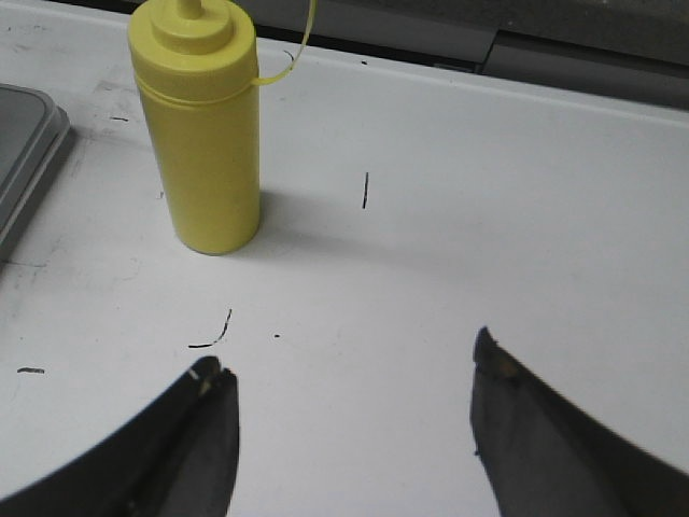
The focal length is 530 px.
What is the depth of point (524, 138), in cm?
48.9
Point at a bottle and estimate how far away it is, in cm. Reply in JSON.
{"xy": [192, 47], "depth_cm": 24.6}
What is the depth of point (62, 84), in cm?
44.7
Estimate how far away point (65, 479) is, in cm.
6.9
